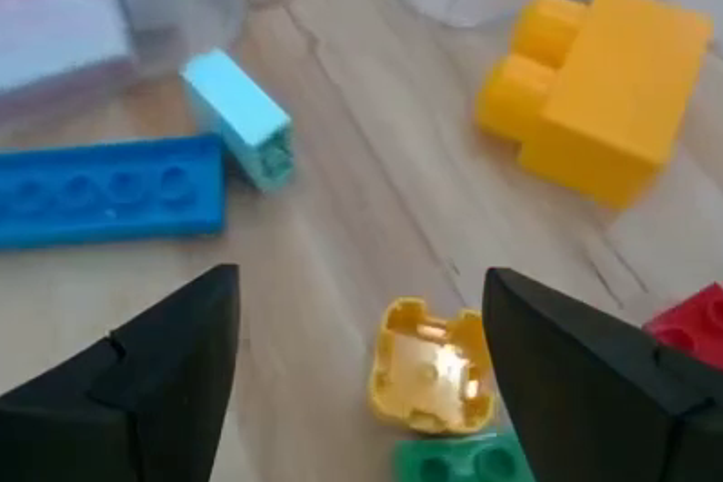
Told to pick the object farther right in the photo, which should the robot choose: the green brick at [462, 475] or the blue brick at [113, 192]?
the green brick

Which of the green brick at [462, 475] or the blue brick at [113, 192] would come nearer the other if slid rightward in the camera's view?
the blue brick

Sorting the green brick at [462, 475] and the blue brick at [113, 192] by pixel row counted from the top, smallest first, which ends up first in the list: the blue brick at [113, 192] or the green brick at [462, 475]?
the blue brick

